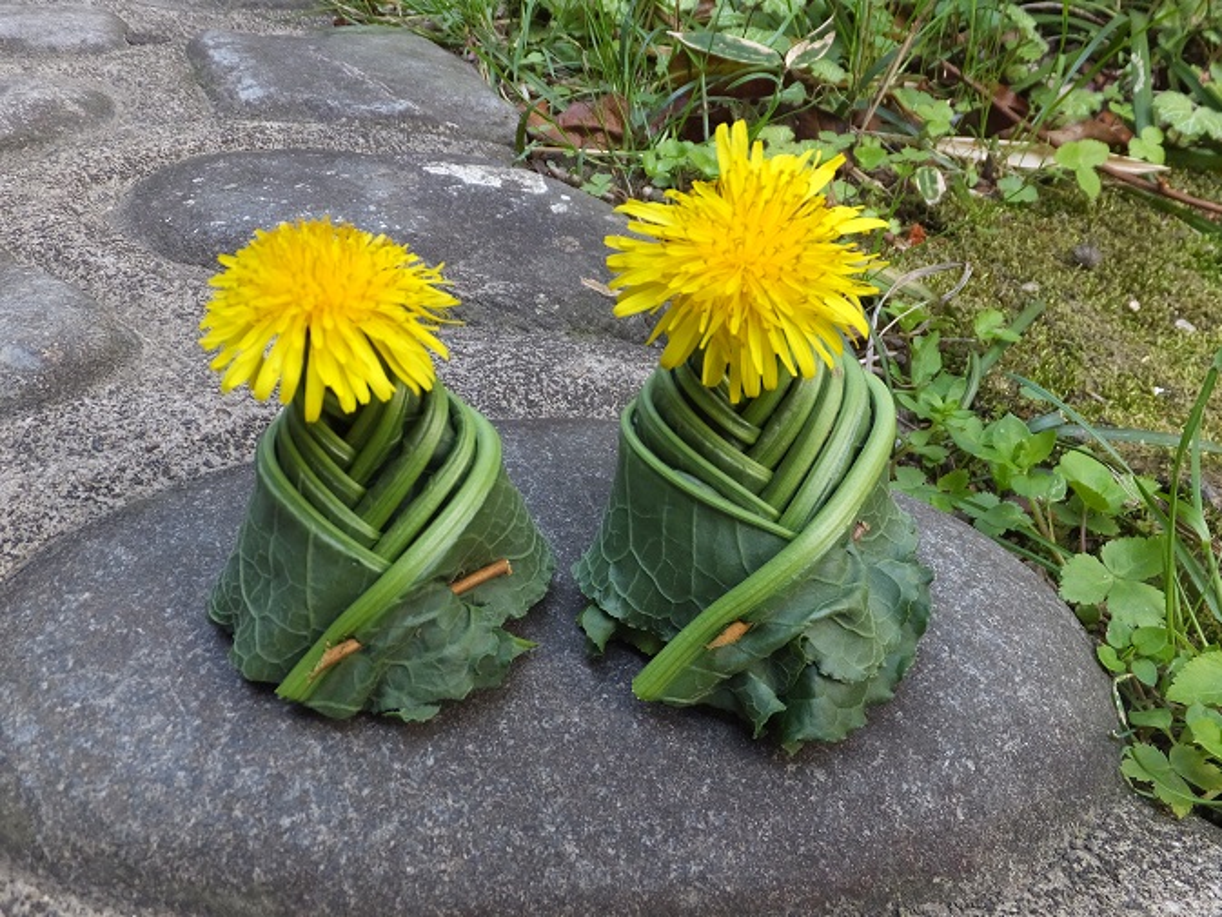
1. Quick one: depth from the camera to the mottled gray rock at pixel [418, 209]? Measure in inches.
16.0 in
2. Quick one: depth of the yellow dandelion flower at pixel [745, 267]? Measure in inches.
9.7 in
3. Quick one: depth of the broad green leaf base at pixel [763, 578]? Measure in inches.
10.5 in
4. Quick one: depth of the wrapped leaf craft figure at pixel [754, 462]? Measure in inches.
10.5 in
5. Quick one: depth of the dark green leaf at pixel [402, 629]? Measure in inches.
10.5 in
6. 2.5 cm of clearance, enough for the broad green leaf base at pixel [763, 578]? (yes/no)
no
